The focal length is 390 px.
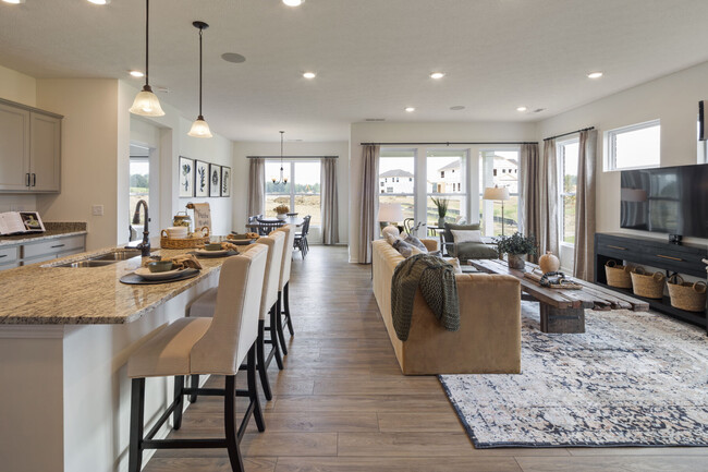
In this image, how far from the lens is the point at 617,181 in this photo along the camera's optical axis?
215 inches

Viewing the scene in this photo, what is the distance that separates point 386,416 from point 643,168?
479cm

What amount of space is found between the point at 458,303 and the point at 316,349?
4.23 ft

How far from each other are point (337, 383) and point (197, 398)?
2.94 feet

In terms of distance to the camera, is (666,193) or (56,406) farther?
(666,193)

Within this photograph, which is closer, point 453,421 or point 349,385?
point 453,421

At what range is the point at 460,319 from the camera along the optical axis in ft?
9.04

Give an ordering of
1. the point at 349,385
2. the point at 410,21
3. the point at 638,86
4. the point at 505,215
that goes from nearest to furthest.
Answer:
the point at 349,385
the point at 410,21
the point at 638,86
the point at 505,215

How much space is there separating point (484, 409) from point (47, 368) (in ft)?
7.04

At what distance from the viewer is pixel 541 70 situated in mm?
4555

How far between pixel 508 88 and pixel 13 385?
568 cm

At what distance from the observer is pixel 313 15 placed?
318 centimetres

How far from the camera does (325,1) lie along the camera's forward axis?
2957 mm

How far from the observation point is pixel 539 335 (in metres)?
3.60

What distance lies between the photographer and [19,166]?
13.6ft

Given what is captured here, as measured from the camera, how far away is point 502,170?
303 inches

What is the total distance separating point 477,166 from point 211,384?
642cm

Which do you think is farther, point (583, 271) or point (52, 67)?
point (583, 271)

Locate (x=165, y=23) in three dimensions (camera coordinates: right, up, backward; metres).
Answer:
(-1.59, 1.79, -3.31)

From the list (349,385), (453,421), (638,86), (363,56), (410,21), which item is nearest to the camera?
(453,421)

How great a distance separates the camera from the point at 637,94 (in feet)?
16.8

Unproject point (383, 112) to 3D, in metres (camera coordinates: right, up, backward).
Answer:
(0.51, 2.09, -6.66)

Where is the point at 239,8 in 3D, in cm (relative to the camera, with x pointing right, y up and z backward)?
(-89, 177, -305)
